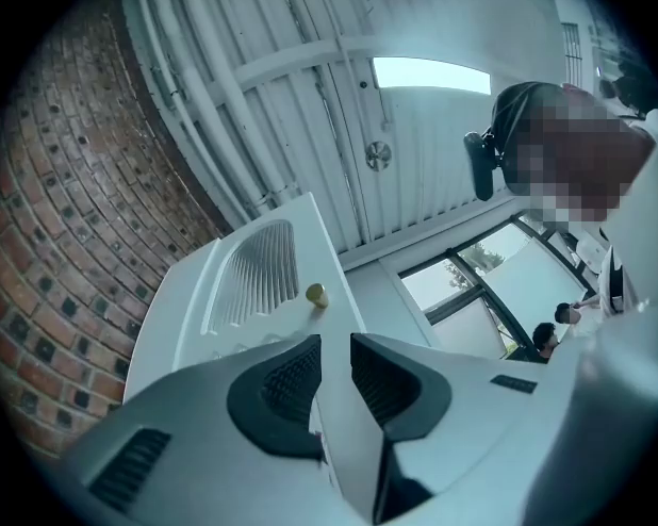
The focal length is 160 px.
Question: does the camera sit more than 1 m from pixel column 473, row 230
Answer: yes

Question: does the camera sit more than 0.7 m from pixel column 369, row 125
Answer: yes

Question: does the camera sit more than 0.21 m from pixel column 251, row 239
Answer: yes

